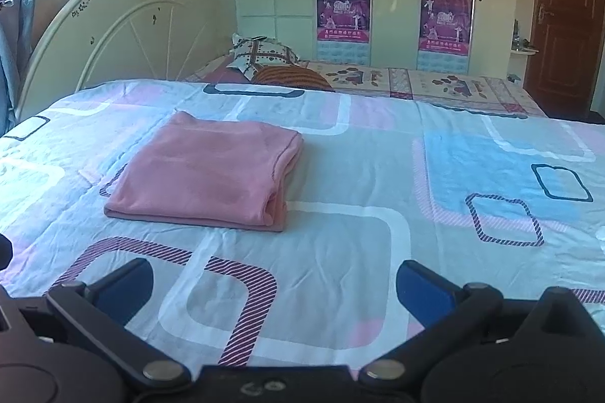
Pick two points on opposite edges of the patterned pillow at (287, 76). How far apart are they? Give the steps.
True size ~ 33.1 cm
Opposite edges: (256, 73), (326, 80)
Apparent size = sqrt((326 - 256)**2 + (80 - 73)**2) = 70 px
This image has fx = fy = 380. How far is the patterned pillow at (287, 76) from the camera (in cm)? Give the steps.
Distance = focal length * true size / apparent size = 380 * 33.1 / 70 = 179.7 cm
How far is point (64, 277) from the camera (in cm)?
39.8
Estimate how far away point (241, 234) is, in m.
0.473
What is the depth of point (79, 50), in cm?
117.6
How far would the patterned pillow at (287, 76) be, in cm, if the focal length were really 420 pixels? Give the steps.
Distance = focal length * true size / apparent size = 420 * 33.1 / 70 = 198.6 cm
